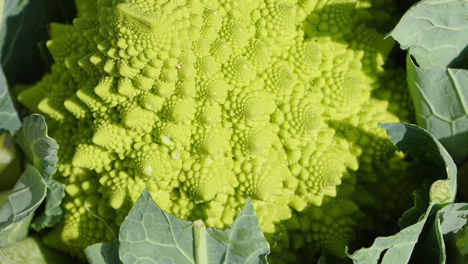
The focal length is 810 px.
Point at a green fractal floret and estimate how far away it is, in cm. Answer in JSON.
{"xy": [226, 83], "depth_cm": 31.1}
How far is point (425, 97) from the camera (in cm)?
31.6
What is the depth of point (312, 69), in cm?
31.7
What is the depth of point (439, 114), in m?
0.320
